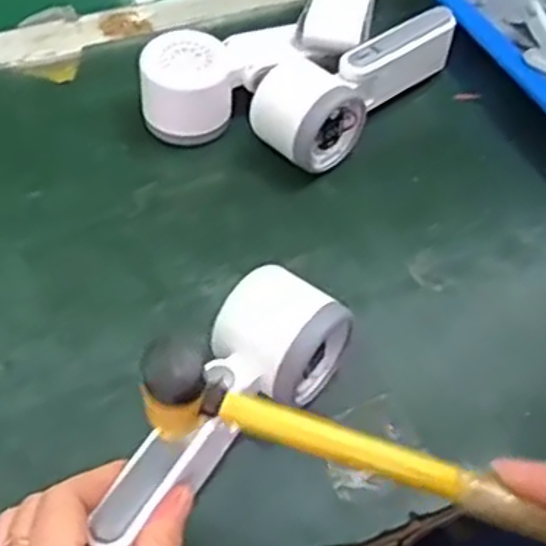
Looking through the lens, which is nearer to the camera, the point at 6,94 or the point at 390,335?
the point at 390,335

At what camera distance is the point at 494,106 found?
0.59 metres

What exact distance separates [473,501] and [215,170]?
0.29 meters

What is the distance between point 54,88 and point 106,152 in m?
0.08

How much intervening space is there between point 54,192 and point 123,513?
240 millimetres

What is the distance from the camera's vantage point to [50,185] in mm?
526

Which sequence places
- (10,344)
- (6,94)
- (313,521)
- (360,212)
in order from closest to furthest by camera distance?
(313,521)
(10,344)
(360,212)
(6,94)

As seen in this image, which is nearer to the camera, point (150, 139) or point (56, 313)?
point (56, 313)

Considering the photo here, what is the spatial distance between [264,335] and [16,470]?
0.458 ft

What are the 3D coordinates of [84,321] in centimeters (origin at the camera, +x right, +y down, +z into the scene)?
(-10.6, 2.7, 46.6)

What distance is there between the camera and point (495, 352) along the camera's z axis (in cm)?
45.6

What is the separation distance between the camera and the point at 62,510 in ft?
1.10

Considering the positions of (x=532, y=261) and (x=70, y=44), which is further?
(x=70, y=44)

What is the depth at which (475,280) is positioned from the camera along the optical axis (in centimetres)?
49.0

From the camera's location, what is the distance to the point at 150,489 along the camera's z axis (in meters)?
0.36

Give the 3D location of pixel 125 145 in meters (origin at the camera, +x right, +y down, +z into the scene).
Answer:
(-0.098, -0.084, 0.551)

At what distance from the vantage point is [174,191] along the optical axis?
20.52 inches

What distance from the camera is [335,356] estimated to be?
0.44 m

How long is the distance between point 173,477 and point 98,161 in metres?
0.25

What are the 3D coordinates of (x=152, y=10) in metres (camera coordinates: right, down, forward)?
(-0.092, -0.200, 0.636)

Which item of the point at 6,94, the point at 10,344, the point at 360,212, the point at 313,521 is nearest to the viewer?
the point at 313,521

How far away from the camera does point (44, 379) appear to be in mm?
446

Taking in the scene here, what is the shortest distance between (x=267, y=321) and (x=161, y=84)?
0.621 feet
